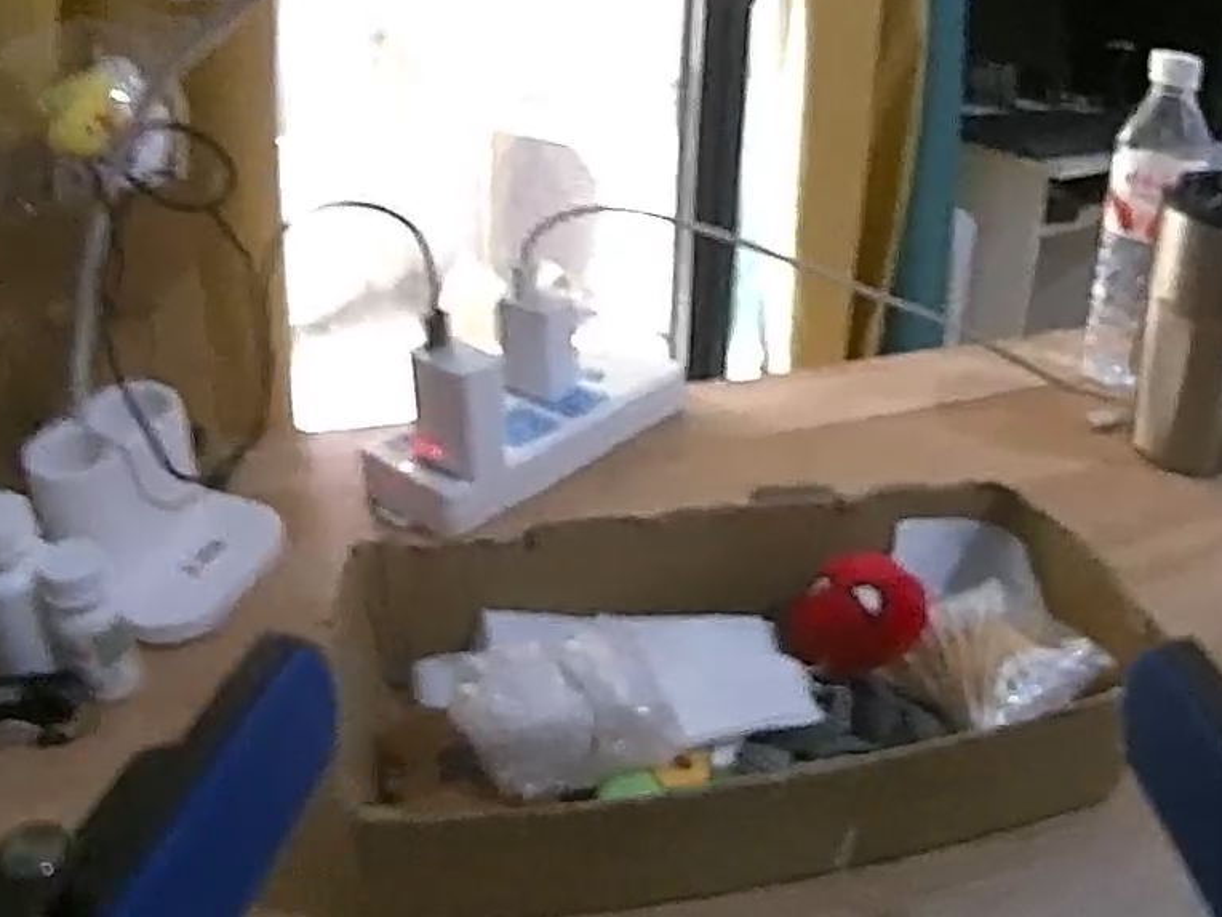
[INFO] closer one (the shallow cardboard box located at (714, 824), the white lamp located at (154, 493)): shallow cardboard box
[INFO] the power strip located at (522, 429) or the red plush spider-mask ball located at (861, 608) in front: red plush spider-mask ball
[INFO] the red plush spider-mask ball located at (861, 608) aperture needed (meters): 0.047
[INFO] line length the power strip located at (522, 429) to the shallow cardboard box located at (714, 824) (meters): 0.281
